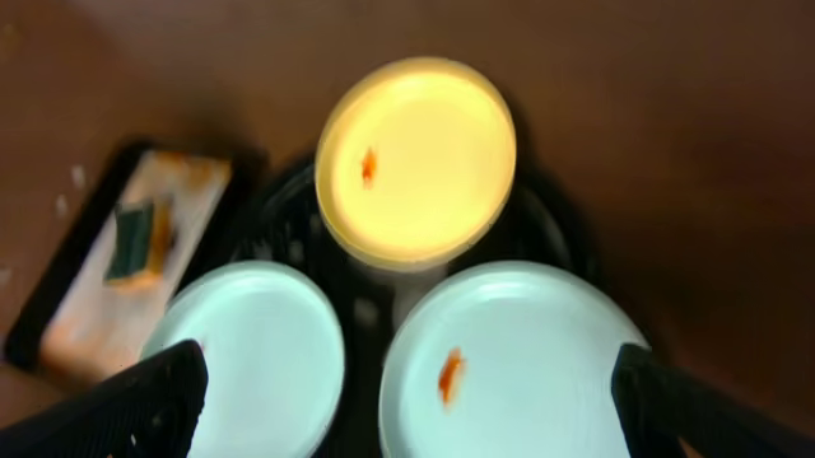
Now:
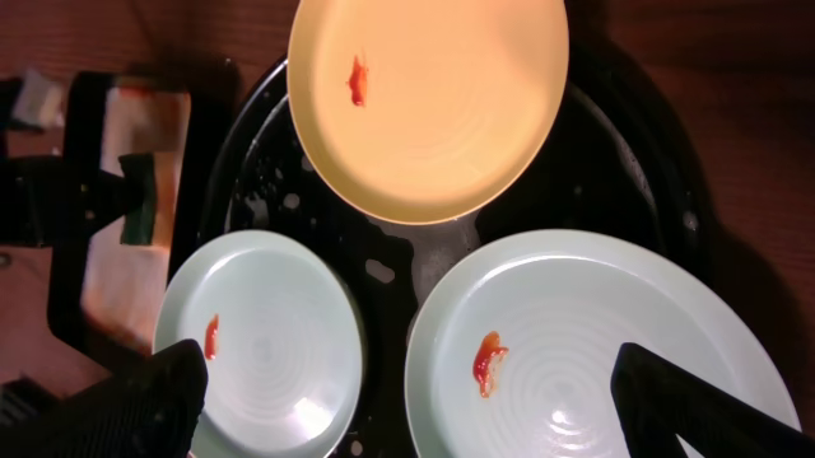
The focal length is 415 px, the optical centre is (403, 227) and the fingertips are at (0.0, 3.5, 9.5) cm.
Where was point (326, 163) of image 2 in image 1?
[335, 216]
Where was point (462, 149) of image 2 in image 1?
[440, 215]
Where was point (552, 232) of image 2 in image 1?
[508, 264]
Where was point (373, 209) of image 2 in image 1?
[369, 250]
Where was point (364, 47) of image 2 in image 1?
[378, 143]
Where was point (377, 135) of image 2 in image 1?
[378, 200]
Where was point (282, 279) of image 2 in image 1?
[278, 307]
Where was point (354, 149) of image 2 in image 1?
[358, 209]
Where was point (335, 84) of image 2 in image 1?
[351, 162]
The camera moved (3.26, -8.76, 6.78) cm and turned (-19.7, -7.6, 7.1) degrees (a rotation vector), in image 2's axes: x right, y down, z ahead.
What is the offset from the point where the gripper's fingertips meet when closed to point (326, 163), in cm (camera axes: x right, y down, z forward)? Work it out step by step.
Same point in image 1: (335, 216)
Lens distortion: small
Corrected for the turn = (335, 216) rotated by (19.7, 7.6, -7.1) degrees = (378, 73)
Shift in y = 73 - 163 = -90 px
Pixels from centre = 73 - 227 = -154 px
Depth = (focal length * move down - pixels from centre * move ahead) / shift = (415 * (-8.76) - (-154) * 6.78) / (-90) = (-3635.4 - (-1044.12)) / (-90) = -2591.28 / (-90) = 28.8 cm
Right of the camera = (x - centre x) * depth / focal length = (326 - 403) * 28.8 / 415 = -5.3 cm
Down from the camera = (y - centre y) * depth / focal length = (163 - 227) * 28.8 / 415 = -4.4 cm
From the fingertips = (right, down, depth) - fingertips = (-5.3, -4.4, 28.8) - (0.0, 3.5, 9.5) = (-5.3, -7.9, 19.3) cm
Between the fingers? no
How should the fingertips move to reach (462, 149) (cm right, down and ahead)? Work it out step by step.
Same point in image 1: (440, 215)
Lens distortion: small
Corrected for the turn = (440, 215) rotated by (19.7, 7.6, -7.1) degrees = (490, 54)
Shift in y = 54 - 149 = -95 px
Pixels from centre = 54 - 227 = -173 px
Depth = (focal length * move down - pixels from centre * move ahead) / shift = (415 * (-8.76) - (-173) * 6.78) / (-95) = (-3635.4 - (-1172.94)) / (-95) = -2462.46 / (-95) = 25.9 cm
Right of the camera = (x - centre x) * depth / focal length = (462 - 403) * 25.9 / 415 = 3.7 cm
Down from the camera = (y - centre y) * depth / focal length = (149 - 227) * 25.9 / 415 = -4.9 cm
From the fingertips = (right, down, depth) - fingertips = (3.7, -4.9, 25.9) - (0.0, 3.5, 9.5) = (3.7, -8.4, 16.4) cm
Between the fingers? no
